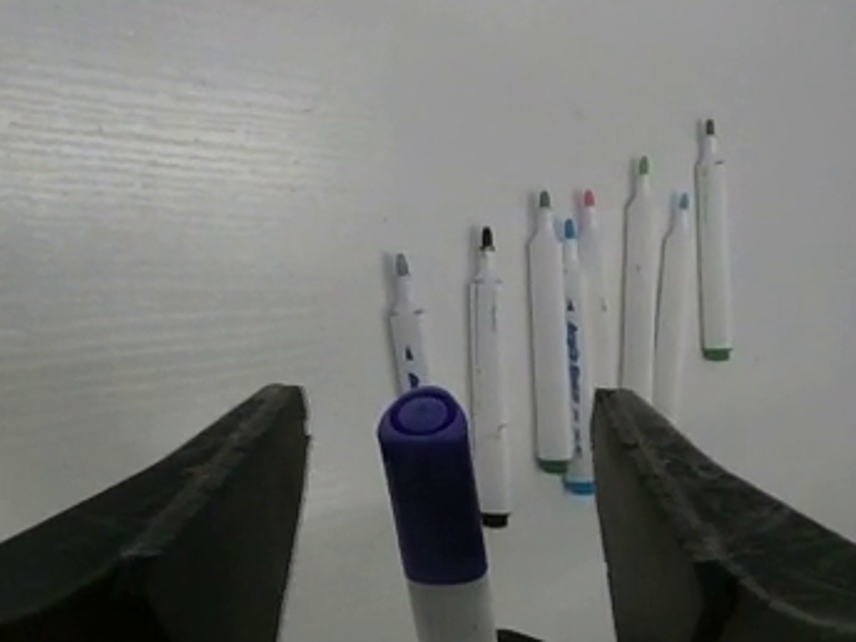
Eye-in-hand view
(1) For my lab report, what is the width of the blue cap at (424, 446)? A rough figure will do. Tell me briefly.
Solution: 12 mm or so.
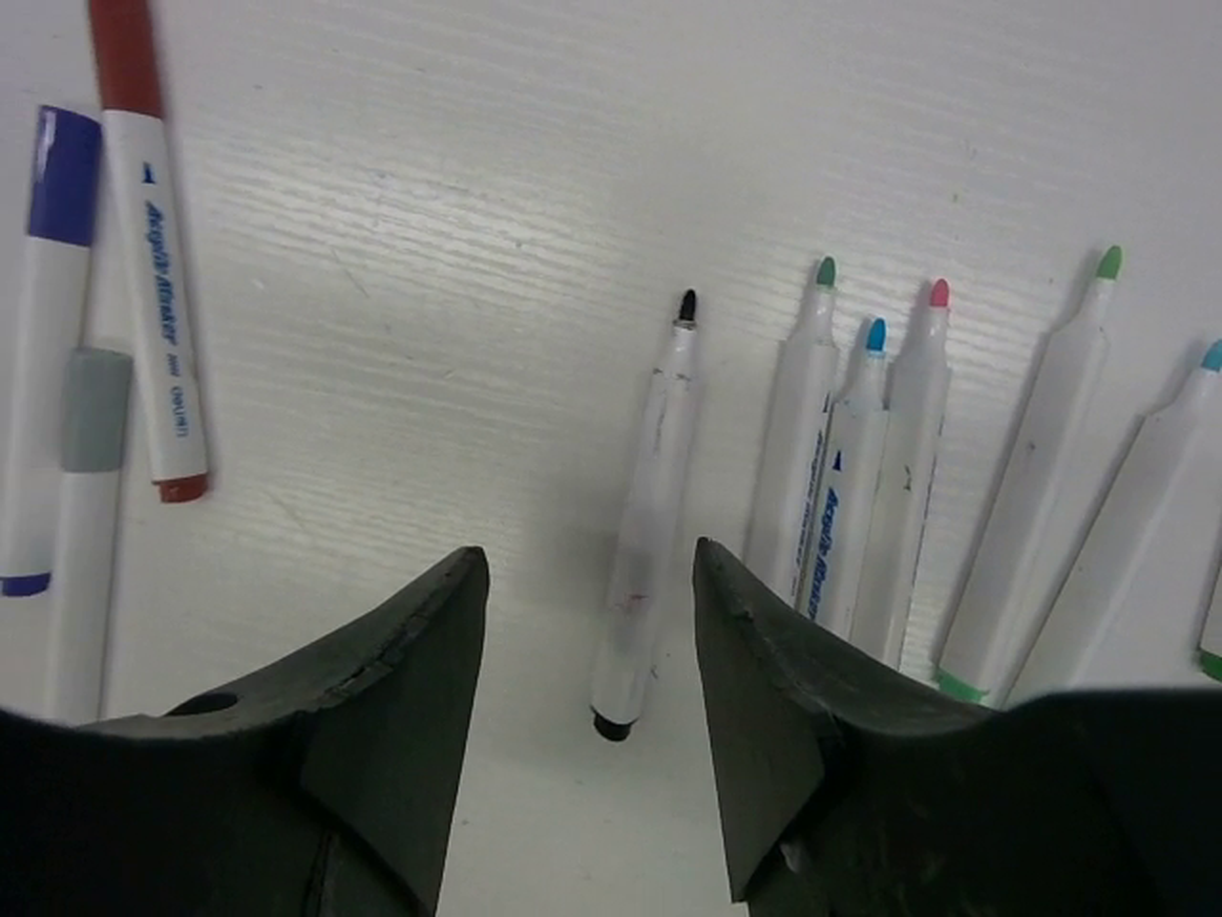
(2) For my lab report, what is the width of the pen at (655, 491)? A rough figure will do. Tell me briefly.
Solution: 13 mm or so.
